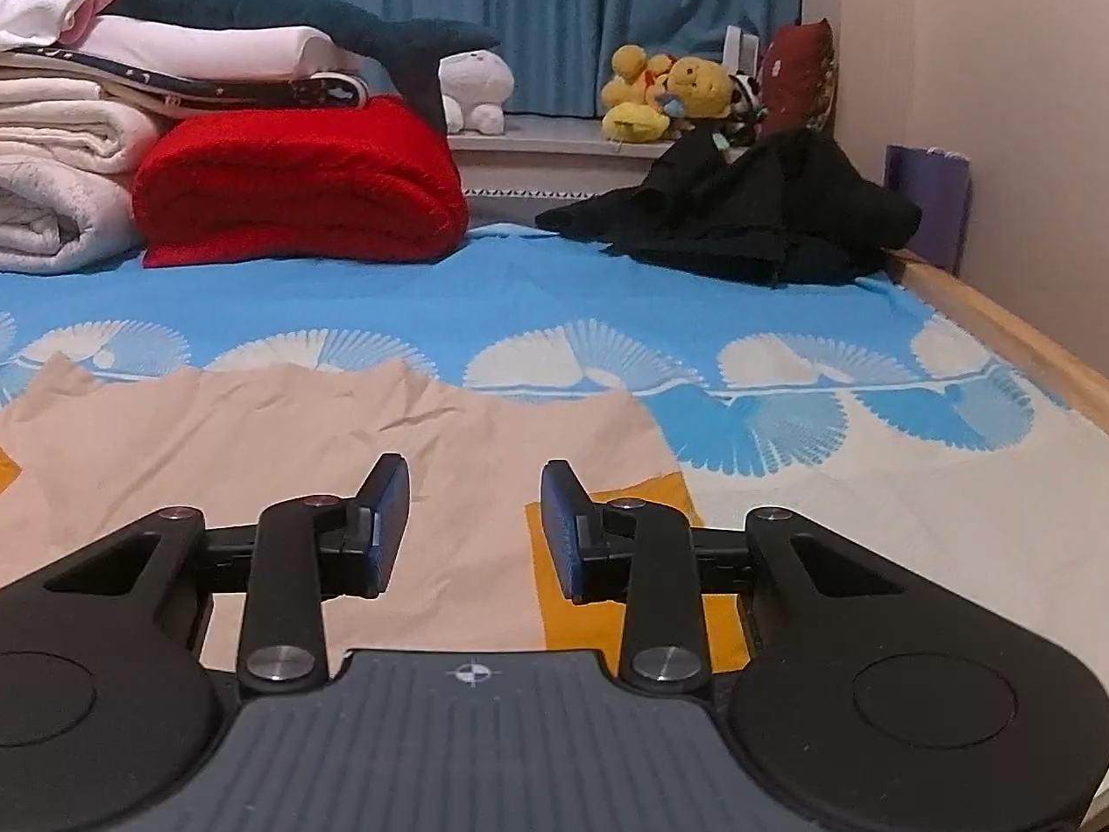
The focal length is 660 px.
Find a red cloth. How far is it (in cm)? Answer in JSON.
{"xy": [366, 183], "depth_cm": 101.9}
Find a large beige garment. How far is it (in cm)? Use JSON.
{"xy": [229, 444], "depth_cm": 44.5}
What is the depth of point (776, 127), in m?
1.519
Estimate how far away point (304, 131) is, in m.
1.017
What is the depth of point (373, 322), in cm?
86.4
